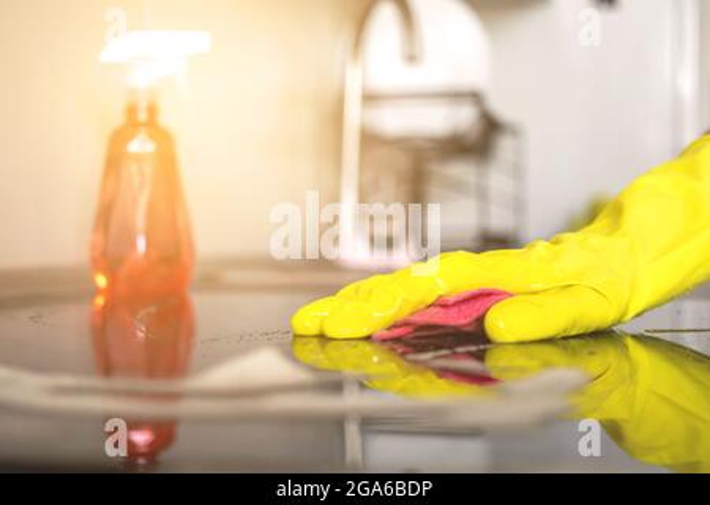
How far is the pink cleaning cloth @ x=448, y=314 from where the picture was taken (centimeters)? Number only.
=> 92.3
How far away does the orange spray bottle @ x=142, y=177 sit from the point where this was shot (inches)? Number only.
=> 51.7
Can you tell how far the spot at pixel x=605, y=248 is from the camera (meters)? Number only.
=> 0.929
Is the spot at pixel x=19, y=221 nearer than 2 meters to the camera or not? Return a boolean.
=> true
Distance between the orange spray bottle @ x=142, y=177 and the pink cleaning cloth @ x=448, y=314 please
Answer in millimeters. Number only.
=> 478
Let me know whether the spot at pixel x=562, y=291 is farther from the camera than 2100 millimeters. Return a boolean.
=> false
